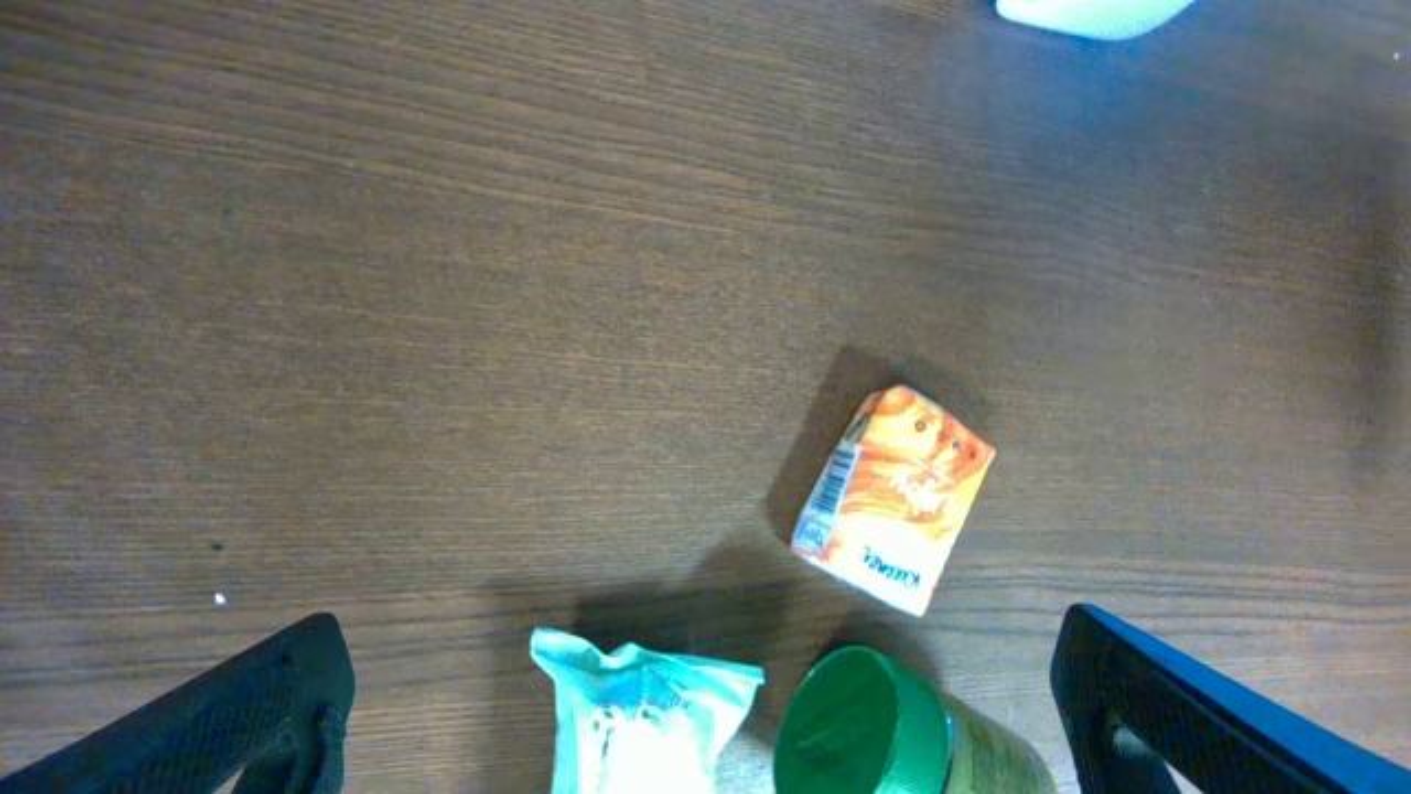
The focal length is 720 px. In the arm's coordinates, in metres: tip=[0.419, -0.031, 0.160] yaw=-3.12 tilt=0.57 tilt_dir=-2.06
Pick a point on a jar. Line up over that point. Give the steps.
Jar: at (869, 728)
Spot straight below the gripper: (562, 505)
Error right in the image ≈ 0.098 m
Error up in the image ≈ -0.073 m
Image right, in the arm's axes = (cos(yaw), sin(yaw)) = (cos(-3.12), sin(-3.12)) = (-1.000, -0.022)
Image up, in the arm's axes = (-sin(yaw), cos(yaw)) = (0.022, -1.000)
Move = error right × image right + error up × image up = 0.098 × (-1.000, -0.022) + (-0.073) × (0.022, -1.000) = (-0.100, 0.071) m
Goal = tip + move = (0.419, -0.031) + (-0.100, 0.071) = (0.319, 0.040) m
Length of the move = √((-0.100)² + 0.071²) = 0.123 m
Already lined up (within 0.02 m)? 0.123 ≥ 0.02, so no
